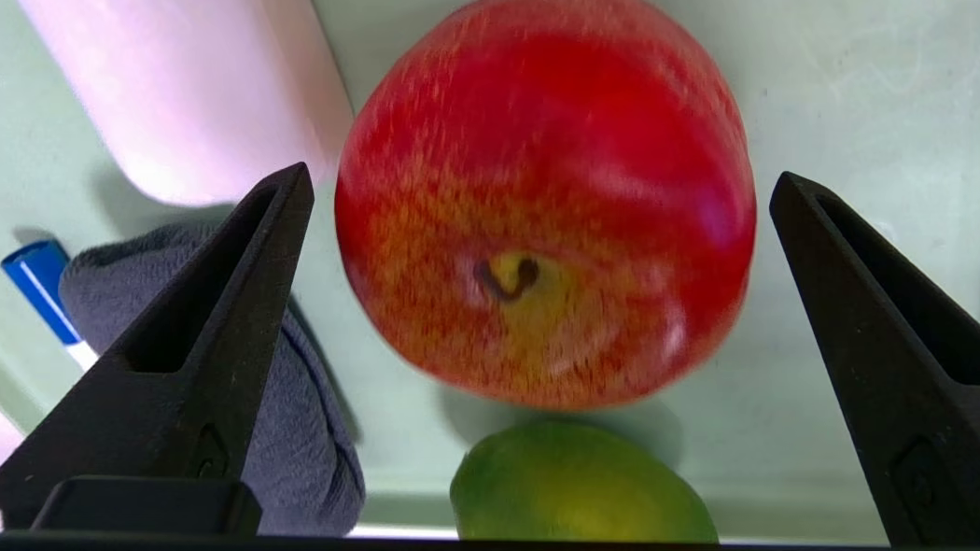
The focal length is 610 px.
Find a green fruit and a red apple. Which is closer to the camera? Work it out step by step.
Green fruit: pixel (555, 482), depth: about 16.9 cm
Red apple: pixel (547, 206), depth: about 8.3 cm
Depths: 8.3 < 16.9
Closer: red apple
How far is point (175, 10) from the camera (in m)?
0.131
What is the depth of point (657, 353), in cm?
9.5
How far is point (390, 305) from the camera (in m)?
0.100
